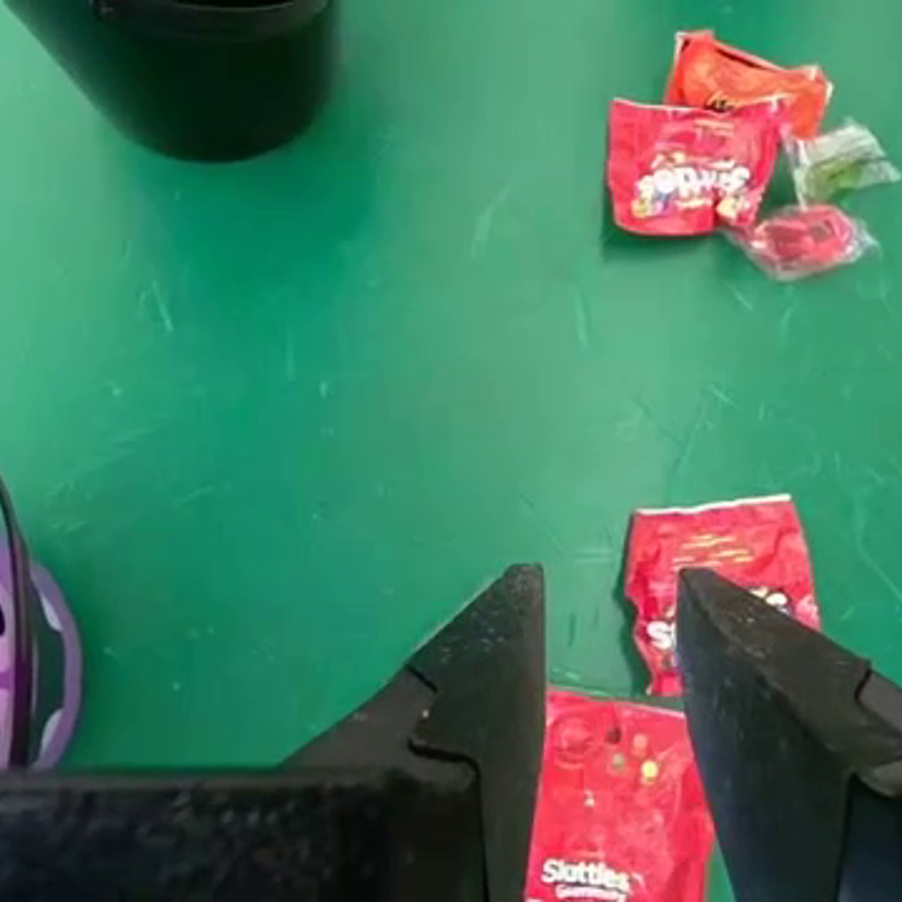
to get centred horizontally in the frame, the orange-wrapped candy at 720,78 needs to go left.
Gripper direction (vertical, image) to get closer to the orange-wrapped candy at 720,78: up.
